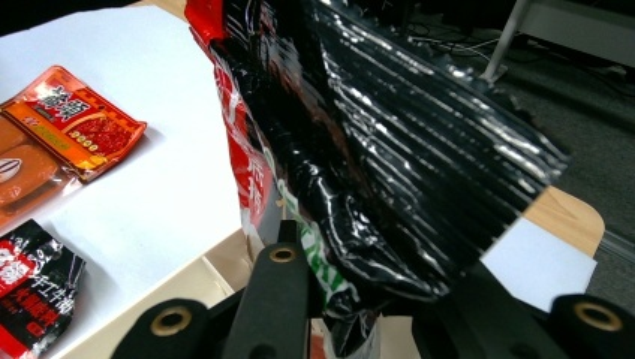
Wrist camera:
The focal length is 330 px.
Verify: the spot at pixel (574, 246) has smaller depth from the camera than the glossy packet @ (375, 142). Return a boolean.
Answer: false
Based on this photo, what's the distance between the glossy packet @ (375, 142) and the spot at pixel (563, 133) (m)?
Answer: 1.624 m
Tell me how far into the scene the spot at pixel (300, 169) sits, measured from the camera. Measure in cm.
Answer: 7.2 cm
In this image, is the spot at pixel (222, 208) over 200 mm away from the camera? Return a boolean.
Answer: true
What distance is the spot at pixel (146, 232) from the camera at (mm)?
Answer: 284 mm
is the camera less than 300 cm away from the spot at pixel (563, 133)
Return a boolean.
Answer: true
